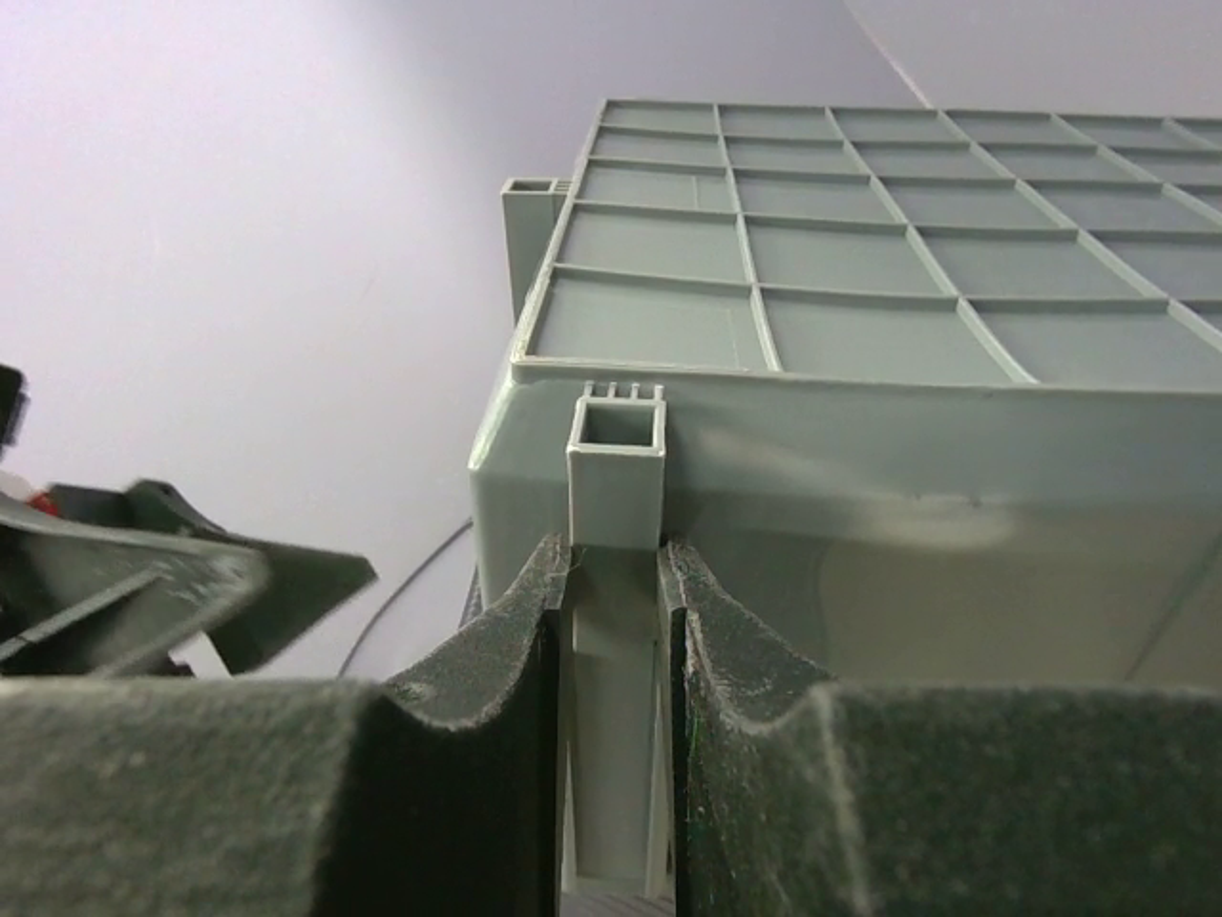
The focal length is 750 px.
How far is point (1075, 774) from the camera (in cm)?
3.2
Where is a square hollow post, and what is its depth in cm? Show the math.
Pixel: (615, 449)
Endpoints: (568, 467), (665, 467)
Apparent size = 665 - 568 = 97 px
Actual size ~ 1.6 cm
Distance = focal length * actual size / apparent size = 750 * 1.6 / 97 = 12.4 cm
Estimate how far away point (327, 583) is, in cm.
32.0
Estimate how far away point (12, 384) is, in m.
0.303
